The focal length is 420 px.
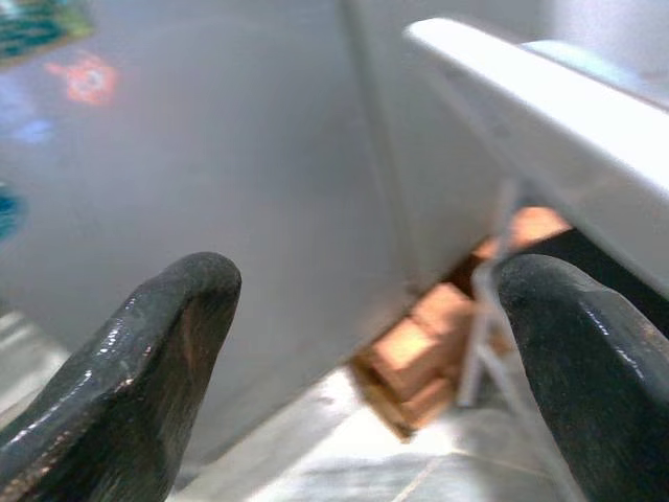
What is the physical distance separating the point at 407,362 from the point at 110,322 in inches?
28.25

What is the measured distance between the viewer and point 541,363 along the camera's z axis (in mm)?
83

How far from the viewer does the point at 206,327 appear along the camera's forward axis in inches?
3.23

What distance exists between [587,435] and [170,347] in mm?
70

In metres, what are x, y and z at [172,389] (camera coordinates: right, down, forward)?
(-0.026, 0.023, 0.068)

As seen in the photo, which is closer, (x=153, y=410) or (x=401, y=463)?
(x=153, y=410)

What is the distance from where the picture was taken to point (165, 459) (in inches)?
2.69

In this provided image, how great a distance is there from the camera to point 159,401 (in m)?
0.07

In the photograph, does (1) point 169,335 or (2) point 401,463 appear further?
(2) point 401,463

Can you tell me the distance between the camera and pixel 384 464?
31.20 inches

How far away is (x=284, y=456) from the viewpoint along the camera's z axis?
85.0cm

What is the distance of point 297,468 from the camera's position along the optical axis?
2.709 ft

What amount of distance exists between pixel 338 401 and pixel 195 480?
1.097 feet

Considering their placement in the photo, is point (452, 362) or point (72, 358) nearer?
point (72, 358)

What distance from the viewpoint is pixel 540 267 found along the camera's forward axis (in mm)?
87

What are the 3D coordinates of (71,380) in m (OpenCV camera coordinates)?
(-0.036, 0.019, 0.058)

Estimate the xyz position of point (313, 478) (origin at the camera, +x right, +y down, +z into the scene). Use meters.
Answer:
(-0.035, 0.447, 0.804)

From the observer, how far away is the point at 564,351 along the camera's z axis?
0.07m

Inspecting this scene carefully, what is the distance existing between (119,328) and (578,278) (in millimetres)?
81

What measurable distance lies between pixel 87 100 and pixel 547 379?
40.2 cm

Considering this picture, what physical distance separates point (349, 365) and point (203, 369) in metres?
0.85
